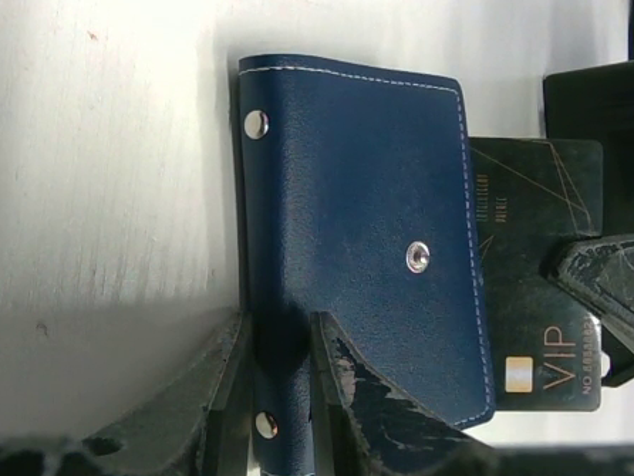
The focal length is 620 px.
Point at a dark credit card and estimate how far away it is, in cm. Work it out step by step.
Pixel: (539, 176)
Opposite edges: (535, 139), (535, 409)
Apparent size = 409 - 139 = 270 px
Real size ≈ 8.6 cm
Distance = focal length * real size / apparent size = 620 * 8.6 / 270 = 19.7 cm
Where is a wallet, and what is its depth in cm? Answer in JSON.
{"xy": [354, 151], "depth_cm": 15.5}
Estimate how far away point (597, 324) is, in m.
0.196
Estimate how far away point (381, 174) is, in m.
0.160
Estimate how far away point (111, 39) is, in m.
0.124
